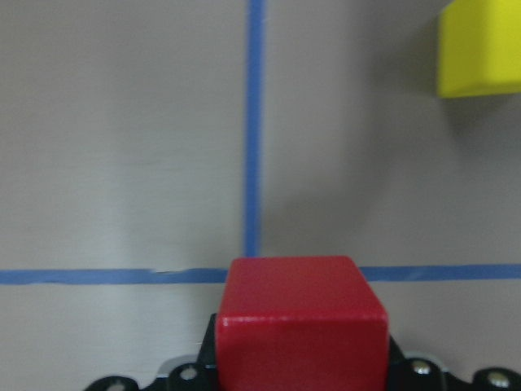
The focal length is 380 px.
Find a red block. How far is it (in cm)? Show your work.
Pixel: (303, 326)
Opposite edges: (216, 323), (387, 323)
Size in the image = 387 - 216 = 171 px
Actual size ≈ 5.2 cm
Distance from the camera = focal length * actual size / size in the image = 380 * 5.2 / 171 = 11.6 cm
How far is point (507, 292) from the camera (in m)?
0.25
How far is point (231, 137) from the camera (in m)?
0.24
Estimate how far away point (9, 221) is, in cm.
24.9
